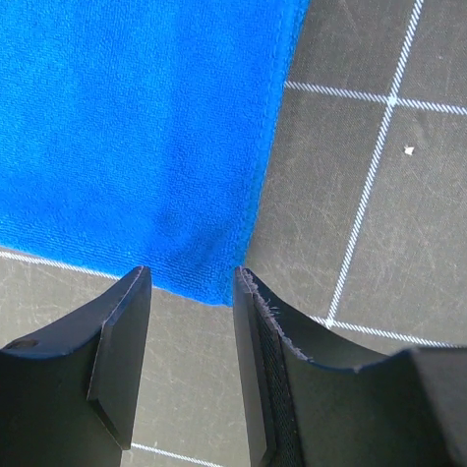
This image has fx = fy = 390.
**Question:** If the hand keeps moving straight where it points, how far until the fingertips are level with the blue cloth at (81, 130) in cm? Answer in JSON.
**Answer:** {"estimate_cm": 6.6}

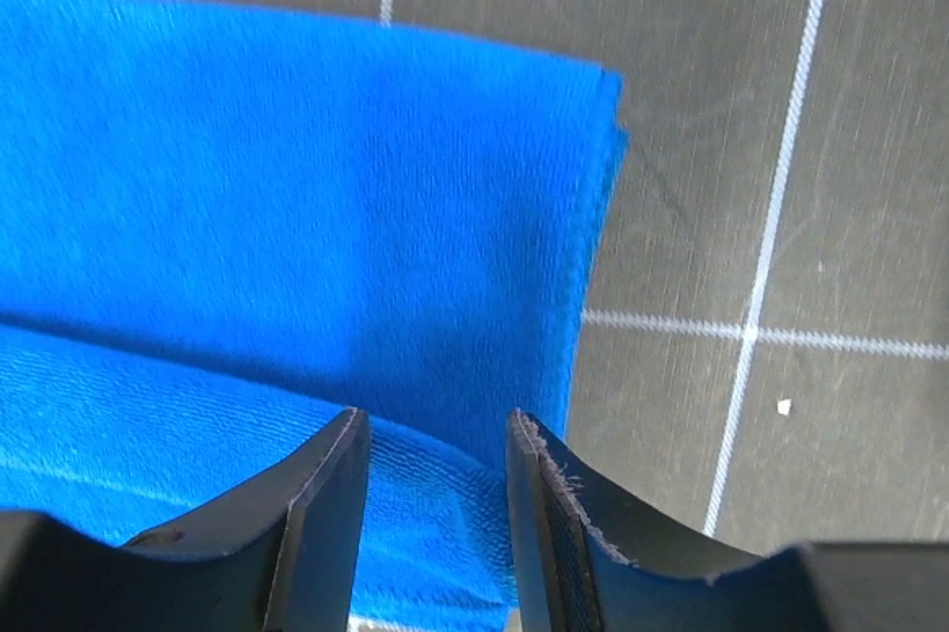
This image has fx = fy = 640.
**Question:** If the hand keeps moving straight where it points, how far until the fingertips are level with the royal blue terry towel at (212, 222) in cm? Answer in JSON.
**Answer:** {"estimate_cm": 5.1}

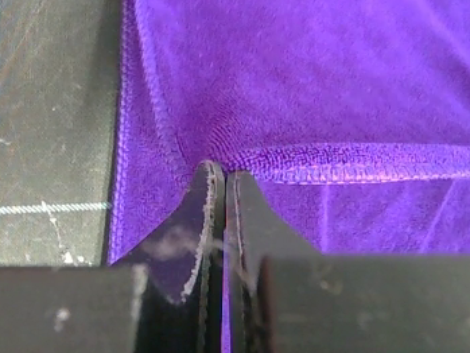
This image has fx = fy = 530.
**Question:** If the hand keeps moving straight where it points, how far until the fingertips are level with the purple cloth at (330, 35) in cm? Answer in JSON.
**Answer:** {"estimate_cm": 12.9}

